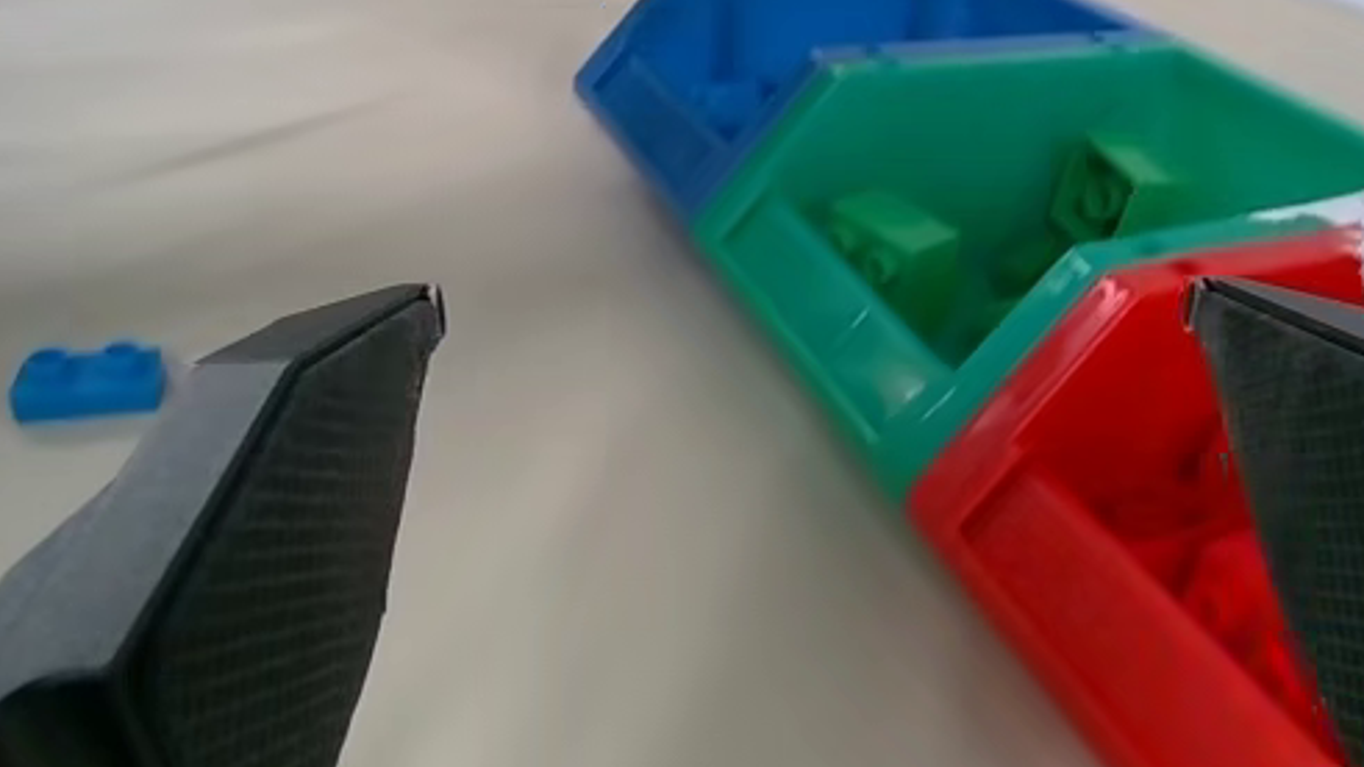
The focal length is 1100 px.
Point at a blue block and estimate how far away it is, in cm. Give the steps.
Pixel: (87, 376)
Endpoints: (87, 350), (92, 417)
Size in pixels = sqrt((92 - 87)^2 + (417 - 350)^2) = 67 px
True size: about 1.7 cm
Depth = focal length * true size / size in pixels = 1100 * 1.7 / 67 = 27.9 cm
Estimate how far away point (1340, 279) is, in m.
0.246
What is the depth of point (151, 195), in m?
0.369
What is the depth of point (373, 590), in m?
0.085
